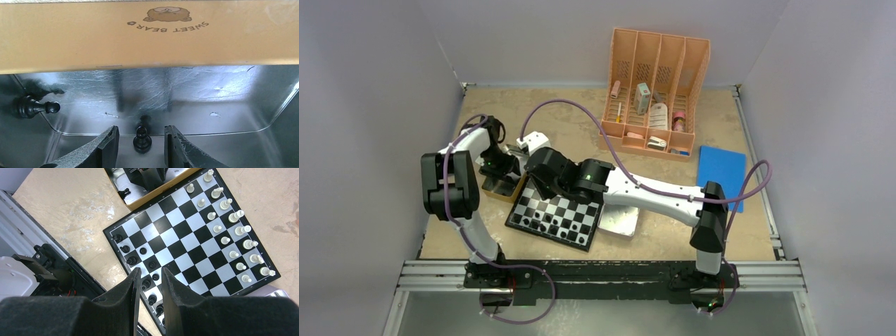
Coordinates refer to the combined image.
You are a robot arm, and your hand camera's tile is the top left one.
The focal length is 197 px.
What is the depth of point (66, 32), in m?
0.071
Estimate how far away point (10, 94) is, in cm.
11.7
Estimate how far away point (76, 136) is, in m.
0.170
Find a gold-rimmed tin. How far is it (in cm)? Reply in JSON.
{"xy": [94, 35], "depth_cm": 7.0}
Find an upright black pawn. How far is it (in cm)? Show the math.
Pixel: (142, 139)
Endpoints: (138, 152), (146, 130)
Apparent size = √((146 - 138)² + (152 - 130)²) = 23 px
Real size ≈ 1.9 cm
Depth = focal length · real size / apparent size = 197 · 1.9 / 23 = 16.3 cm
